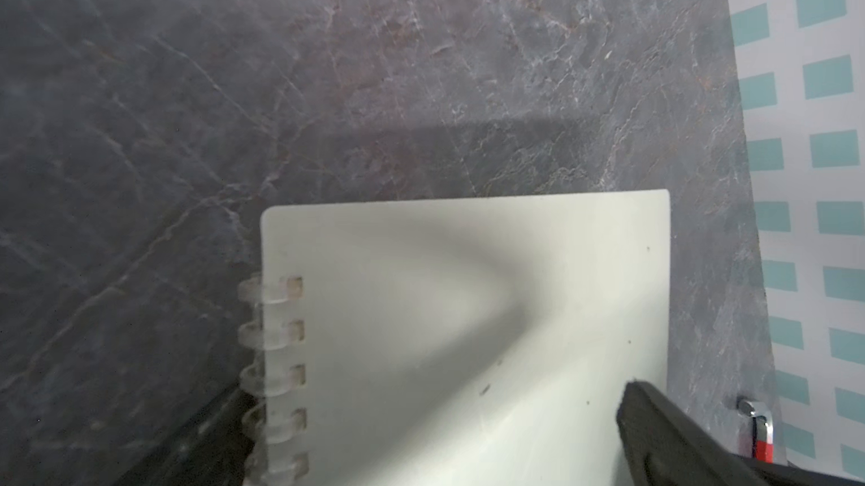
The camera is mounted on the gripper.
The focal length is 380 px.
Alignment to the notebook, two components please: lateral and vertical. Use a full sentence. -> The sideways and vertical offset from the gripper's axis to the notebook is 0.7 cm right and 0.2 cm up.
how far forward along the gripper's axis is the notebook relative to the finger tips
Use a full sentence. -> The along-axis distance from the fingertips to the notebook works out to 2.1 cm.
